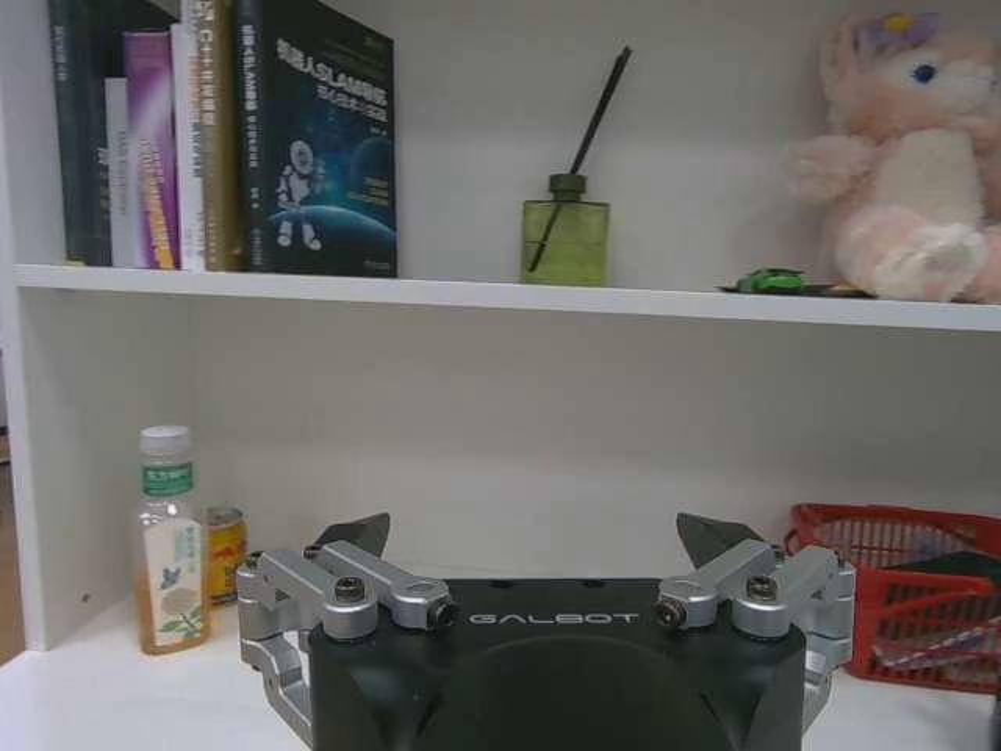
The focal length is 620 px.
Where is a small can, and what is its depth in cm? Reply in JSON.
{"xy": [226, 554], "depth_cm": 60.4}
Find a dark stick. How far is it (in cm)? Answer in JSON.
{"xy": [601, 111], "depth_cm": 61.6}
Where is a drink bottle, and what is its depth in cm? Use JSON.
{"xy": [169, 542], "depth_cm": 52.0}
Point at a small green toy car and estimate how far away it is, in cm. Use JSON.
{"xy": [768, 282], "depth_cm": 50.0}
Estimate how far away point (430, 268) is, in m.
0.673
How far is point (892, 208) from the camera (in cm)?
49.1
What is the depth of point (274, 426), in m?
0.724
